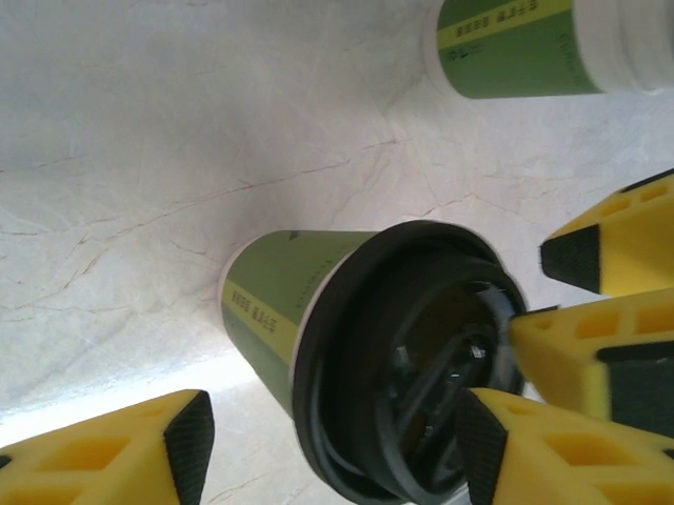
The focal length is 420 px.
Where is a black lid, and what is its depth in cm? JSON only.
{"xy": [405, 328], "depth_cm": 10.4}
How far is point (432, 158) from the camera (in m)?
0.267
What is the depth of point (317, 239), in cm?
15.5
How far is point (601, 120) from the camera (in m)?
0.387
